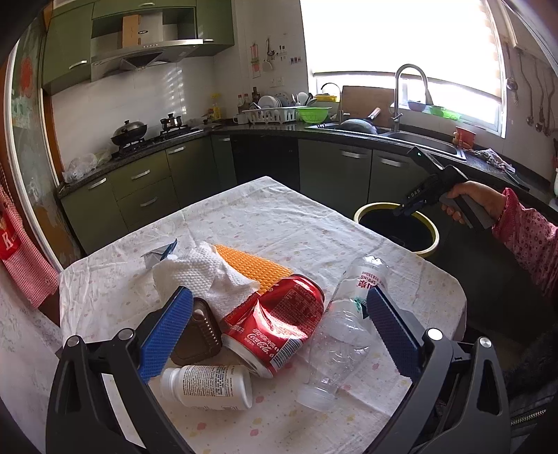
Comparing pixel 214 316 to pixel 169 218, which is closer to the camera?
pixel 214 316

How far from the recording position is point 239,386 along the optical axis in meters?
0.144

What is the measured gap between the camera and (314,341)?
183 millimetres

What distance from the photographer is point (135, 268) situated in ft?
1.129

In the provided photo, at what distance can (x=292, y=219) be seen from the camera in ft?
1.461

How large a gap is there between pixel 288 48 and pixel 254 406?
1954 millimetres

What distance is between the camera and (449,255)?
0.707 metres

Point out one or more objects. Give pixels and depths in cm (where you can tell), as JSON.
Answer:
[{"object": "brown lid", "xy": [201, 335], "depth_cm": 18.9}, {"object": "clear plastic bottle", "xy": [345, 332]}, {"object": "tap", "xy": [397, 96], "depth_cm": 88.3}, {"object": "bin", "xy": [431, 234], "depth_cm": 44.7}, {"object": "white paper towel", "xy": [202, 276], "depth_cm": 24.3}, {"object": "orange mat", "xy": [255, 267], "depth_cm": 30.1}]

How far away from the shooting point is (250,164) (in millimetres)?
1380

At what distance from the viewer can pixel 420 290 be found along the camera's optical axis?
0.256 meters

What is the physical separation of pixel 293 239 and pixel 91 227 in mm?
1487

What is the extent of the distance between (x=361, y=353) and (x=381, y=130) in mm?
1184

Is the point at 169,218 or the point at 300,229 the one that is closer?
the point at 300,229

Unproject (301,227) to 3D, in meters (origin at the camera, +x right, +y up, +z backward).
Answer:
(0.048, 0.005, -0.416)

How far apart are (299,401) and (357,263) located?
0.160 m

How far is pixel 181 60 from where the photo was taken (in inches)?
57.96

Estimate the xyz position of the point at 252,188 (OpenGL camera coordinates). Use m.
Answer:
(-0.062, 0.107, -0.548)
